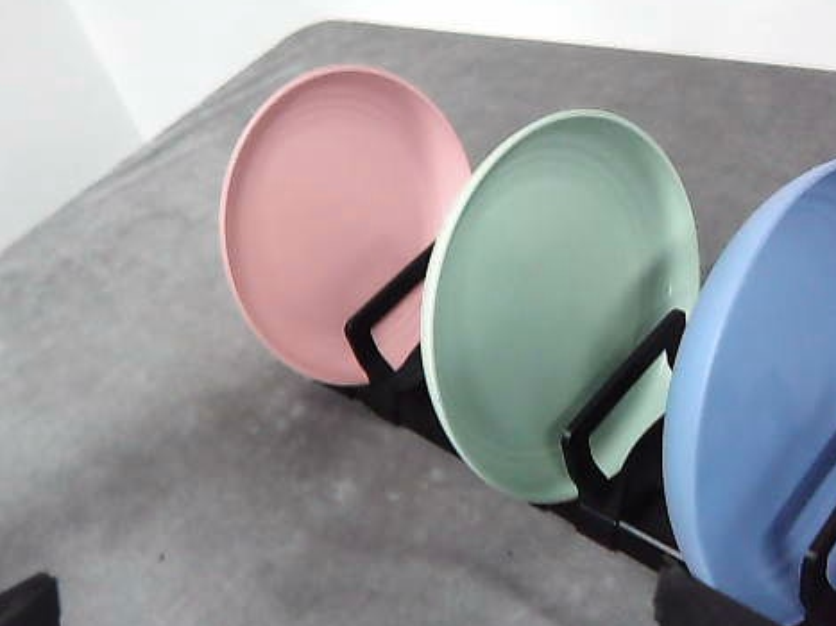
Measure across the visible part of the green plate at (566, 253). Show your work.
True size ≈ 19.0 cm
Opposite edges: (457, 447), (645, 136)
Size in the image = sqrt((645 - 457)^2 + (447 - 136)^2) = 363 px
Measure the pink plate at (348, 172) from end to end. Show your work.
True size ≈ 19.2 cm
Opposite edges: (262, 341), (395, 77)
Size in the image = sqrt((395 - 262)^2 + (341 - 77)^2) = 296 px
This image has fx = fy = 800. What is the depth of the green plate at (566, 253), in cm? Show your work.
Distance = focal length * true size / size in the image = 800 * 19.0 / 363 = 41.9 cm
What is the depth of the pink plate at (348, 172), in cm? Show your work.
Distance = focal length * true size / size in the image = 800 * 19.2 / 296 = 51.9 cm
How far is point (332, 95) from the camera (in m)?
0.519
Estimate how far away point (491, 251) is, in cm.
39.9
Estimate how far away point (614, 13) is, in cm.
76.5
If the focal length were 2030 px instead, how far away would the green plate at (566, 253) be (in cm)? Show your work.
Distance = focal length * true size / size in the image = 2030 * 19.0 / 363 = 106.3 cm
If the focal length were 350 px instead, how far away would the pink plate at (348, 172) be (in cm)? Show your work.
Distance = focal length * true size / size in the image = 350 * 19.2 / 296 = 22.7 cm
